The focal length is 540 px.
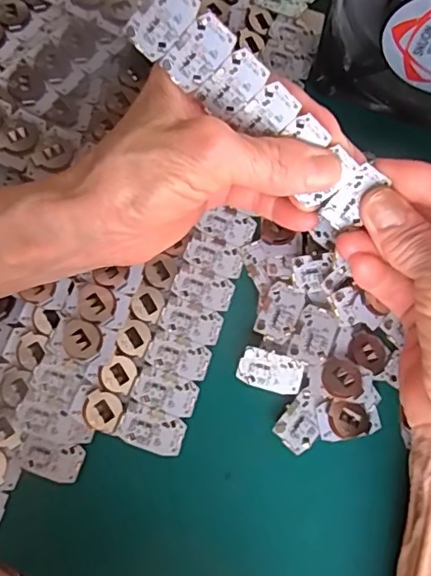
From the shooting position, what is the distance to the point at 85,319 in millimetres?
258

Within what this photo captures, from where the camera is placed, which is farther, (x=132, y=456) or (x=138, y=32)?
(x=132, y=456)

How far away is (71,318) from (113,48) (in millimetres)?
147

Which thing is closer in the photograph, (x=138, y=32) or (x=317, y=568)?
(x=138, y=32)

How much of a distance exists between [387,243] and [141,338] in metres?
0.122

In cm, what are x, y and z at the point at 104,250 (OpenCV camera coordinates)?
(-4.6, -1.6, 22.7)

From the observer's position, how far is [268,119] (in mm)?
224

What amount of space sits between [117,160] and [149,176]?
1.4 centimetres

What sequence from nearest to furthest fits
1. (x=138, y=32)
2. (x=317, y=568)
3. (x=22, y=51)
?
(x=138, y=32) → (x=317, y=568) → (x=22, y=51)

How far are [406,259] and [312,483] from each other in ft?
0.359

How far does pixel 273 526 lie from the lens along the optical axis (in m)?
0.249

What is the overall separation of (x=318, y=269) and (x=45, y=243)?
0.424 ft

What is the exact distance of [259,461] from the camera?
255mm

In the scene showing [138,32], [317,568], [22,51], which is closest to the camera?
[138,32]

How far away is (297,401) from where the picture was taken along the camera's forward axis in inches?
10.24

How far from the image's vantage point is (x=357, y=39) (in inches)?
11.61

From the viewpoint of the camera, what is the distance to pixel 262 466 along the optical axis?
0.255 metres

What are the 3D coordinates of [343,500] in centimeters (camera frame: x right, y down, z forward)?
(5.8, 9.6, 24.9)

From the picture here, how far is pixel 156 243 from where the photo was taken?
0.787ft

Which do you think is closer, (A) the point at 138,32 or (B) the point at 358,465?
(A) the point at 138,32

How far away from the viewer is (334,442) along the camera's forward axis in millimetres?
255

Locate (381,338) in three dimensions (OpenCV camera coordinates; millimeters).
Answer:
(80, 24, 265)

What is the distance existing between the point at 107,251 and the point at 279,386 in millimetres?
104
